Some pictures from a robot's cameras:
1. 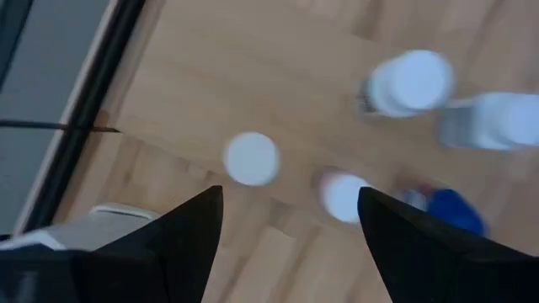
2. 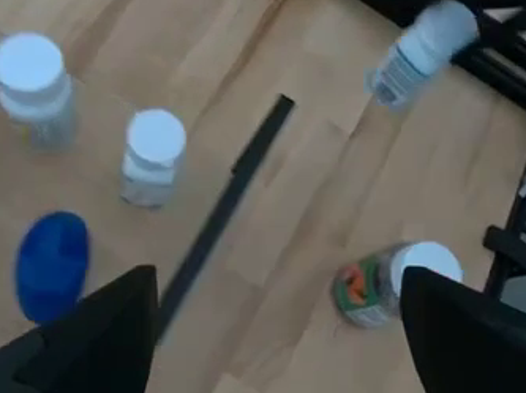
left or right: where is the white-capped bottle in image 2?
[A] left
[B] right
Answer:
[A]
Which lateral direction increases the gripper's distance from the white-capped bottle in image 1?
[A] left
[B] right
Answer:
[A]
